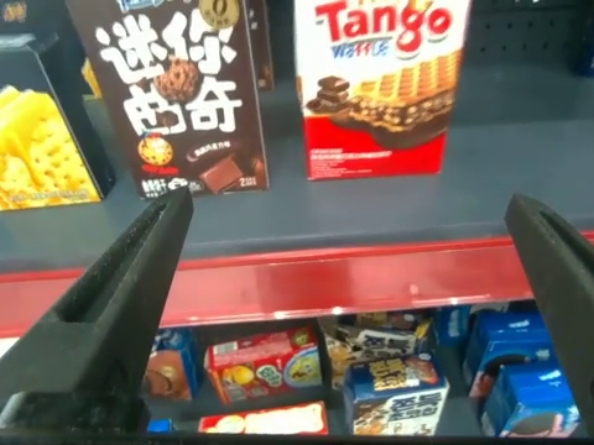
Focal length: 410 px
Operator: Report the depth value at the surface at 243,126. [m] Format: JSON
Robot: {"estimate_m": 0.259}
Operator: Tell me the distance between the surface at 587,108 and the brown box near 175,92. [m] Format: JSON
Robot: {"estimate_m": 0.366}
Operator: What depth would a depth sensor at the camera report for the surface at 224,207? [m] Format: JSON
Robot: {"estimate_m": 0.278}
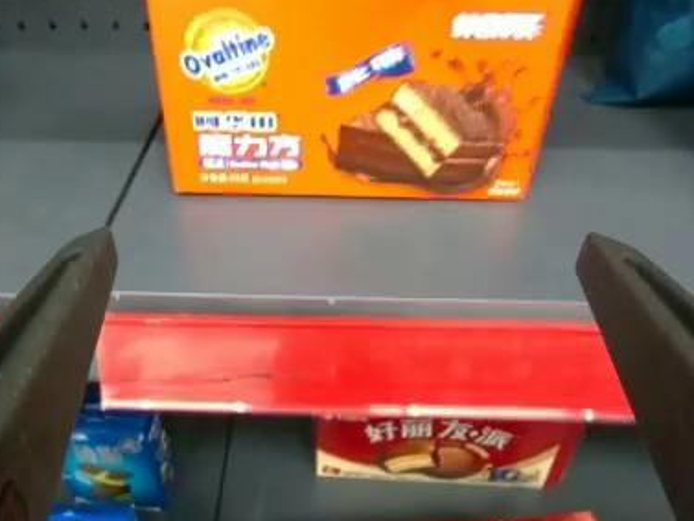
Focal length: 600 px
Operator: Report the depth value at the orange cake box near 356,74. [m] Format: JSON
Robot: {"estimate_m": 0.289}
Operator: Tell me the distance between the surface at 431,442 and the orange cake box near 356,74. [m] Format: JSON
Robot: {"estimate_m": 0.470}
Operator: What depth would a depth sensor at the camera report for the surface at 415,407? [m] Format: JSON
Robot: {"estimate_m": 0.272}
